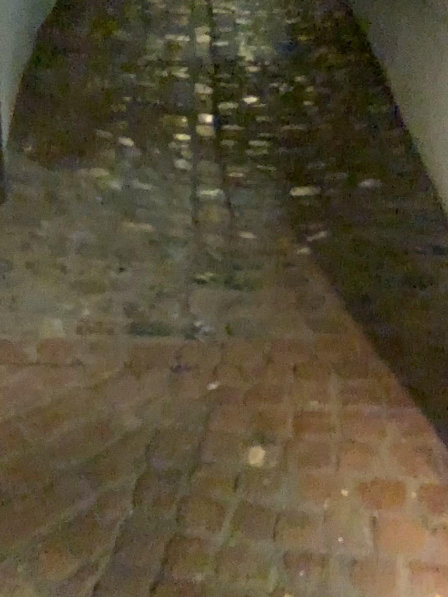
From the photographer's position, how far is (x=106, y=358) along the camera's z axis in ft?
6.68

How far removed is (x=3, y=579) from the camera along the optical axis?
4.78ft

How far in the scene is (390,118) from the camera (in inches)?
138

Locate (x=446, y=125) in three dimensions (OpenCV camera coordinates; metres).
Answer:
(0.72, -0.56, 2.78)

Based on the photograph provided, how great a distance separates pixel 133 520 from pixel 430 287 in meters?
1.17

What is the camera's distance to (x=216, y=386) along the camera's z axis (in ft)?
6.52

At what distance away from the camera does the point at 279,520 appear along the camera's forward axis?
1633 millimetres

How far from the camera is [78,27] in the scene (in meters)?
4.41

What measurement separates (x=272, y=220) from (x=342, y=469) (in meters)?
1.14

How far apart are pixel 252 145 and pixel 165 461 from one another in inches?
68.4

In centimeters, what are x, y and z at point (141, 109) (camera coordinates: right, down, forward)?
(-34, -77, 346)

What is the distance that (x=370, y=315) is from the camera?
7.47ft

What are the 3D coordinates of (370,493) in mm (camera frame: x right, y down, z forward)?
(296, 392, 1705)

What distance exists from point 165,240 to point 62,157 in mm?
672

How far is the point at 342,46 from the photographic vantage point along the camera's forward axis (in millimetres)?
4364

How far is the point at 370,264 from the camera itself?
8.21ft
